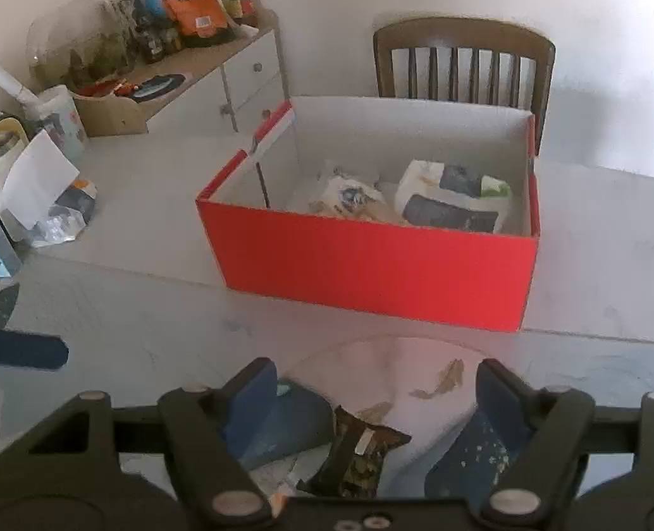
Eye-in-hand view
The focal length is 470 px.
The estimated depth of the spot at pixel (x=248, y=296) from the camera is 0.45 m.
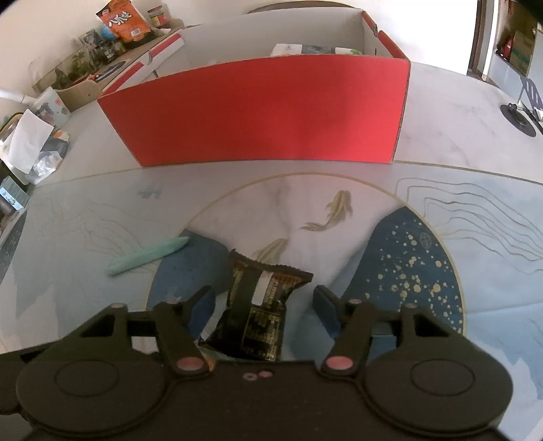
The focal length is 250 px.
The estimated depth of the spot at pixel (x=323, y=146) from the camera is 0.21 m.
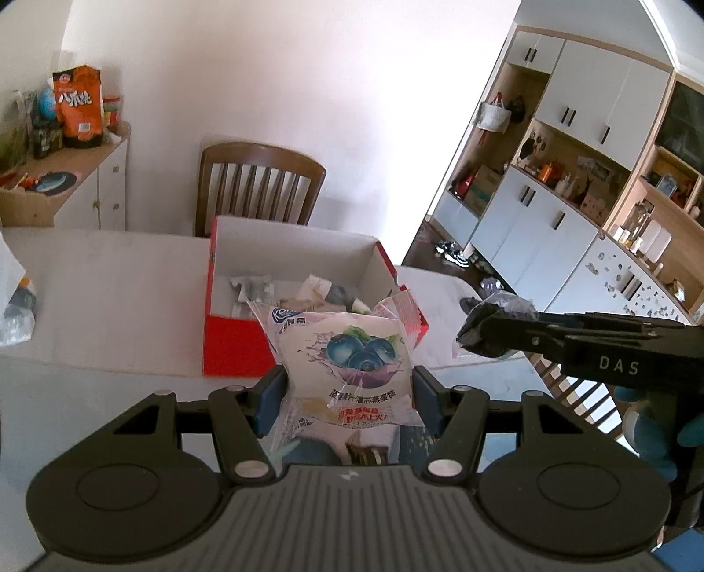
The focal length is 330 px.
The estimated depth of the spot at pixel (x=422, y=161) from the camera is 1.29 m.
